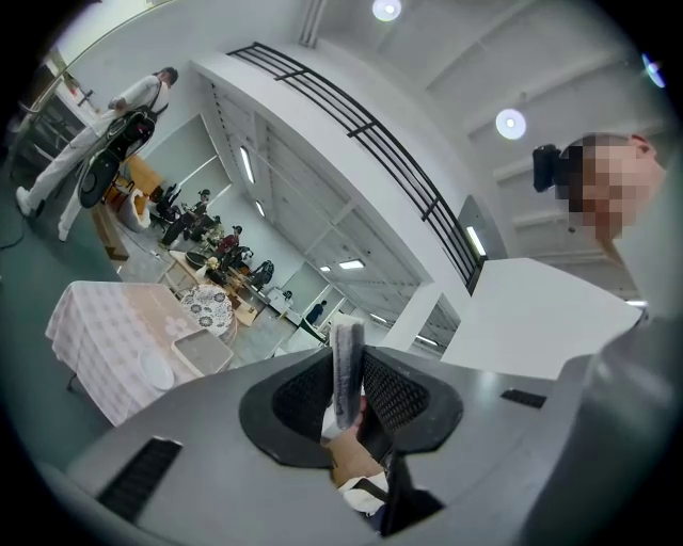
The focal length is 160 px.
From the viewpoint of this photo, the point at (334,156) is one hundred forty-six centimetres away.
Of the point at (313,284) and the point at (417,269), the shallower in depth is the point at (417,269).
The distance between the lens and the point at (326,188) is two hundred thirty centimetres.
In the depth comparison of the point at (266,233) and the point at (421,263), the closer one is the point at (421,263).
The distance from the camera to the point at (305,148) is one hundred forty-seven centimetres.
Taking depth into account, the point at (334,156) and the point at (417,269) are one hundred sixty-five centimetres apart.
